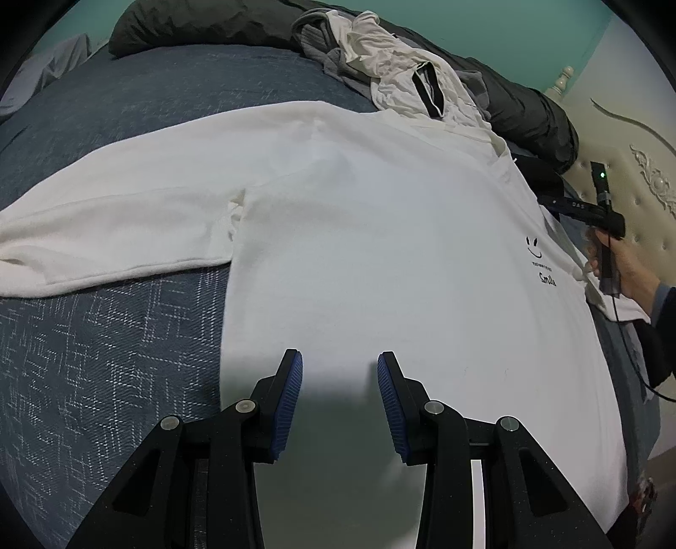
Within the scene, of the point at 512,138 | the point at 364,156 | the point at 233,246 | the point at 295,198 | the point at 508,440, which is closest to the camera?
the point at 508,440

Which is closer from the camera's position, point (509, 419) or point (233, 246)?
point (509, 419)

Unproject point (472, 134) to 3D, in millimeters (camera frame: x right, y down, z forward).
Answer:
(210, -239, 315)

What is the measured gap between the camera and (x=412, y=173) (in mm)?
232

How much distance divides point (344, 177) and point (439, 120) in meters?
0.272

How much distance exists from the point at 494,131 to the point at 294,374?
1.002 metres

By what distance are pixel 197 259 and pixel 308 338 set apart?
72 mm

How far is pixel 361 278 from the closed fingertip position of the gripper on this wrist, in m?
0.050

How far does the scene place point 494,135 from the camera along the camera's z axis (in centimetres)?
31.7

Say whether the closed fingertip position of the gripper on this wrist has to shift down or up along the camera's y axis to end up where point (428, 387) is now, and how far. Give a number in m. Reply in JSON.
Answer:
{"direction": "down", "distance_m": 0.024}

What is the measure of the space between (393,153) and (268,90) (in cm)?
21.0

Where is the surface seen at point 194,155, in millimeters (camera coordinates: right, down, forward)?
(-110, -102, 159)

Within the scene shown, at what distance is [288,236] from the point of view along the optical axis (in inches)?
5.96

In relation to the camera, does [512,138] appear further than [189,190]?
Yes

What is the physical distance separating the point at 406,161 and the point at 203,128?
0.199 metres

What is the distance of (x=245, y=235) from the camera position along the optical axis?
13.7cm

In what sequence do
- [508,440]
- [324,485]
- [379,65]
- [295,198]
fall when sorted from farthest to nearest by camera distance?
[379,65], [295,198], [324,485], [508,440]

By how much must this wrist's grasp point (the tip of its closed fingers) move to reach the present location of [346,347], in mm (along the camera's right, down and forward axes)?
(5, -3, 4)

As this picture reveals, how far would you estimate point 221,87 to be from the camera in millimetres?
254

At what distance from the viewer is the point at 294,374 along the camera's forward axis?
10.3 cm

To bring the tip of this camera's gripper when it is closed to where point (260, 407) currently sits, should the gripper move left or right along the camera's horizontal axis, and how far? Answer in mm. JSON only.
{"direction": "left", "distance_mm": 26}

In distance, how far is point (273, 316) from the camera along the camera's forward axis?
0.421ft

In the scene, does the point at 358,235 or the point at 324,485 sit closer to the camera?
the point at 324,485

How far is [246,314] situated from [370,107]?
0.403 metres

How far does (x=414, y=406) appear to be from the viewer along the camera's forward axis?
0.269 feet

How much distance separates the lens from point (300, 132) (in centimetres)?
20.9

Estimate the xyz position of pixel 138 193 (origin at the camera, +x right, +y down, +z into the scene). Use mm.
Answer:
(-129, -61, 124)
